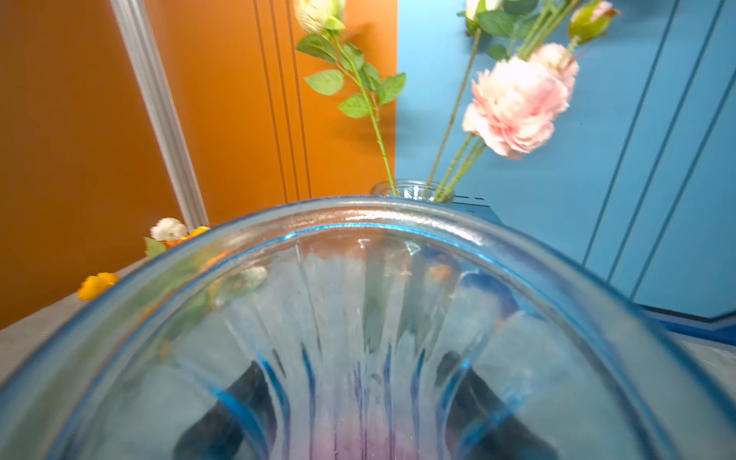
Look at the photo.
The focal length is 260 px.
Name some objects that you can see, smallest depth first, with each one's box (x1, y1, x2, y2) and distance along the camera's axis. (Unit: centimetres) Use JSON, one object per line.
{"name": "white artificial flower", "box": [243, 266, 268, 288], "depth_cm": 7.8}
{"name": "pink artificial flower", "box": [463, 56, 569, 160], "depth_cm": 19.7}
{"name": "pink artificial flower", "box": [529, 43, 580, 102], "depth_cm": 24.8}
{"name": "white artificial flower", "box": [151, 218, 187, 242], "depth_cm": 59.7}

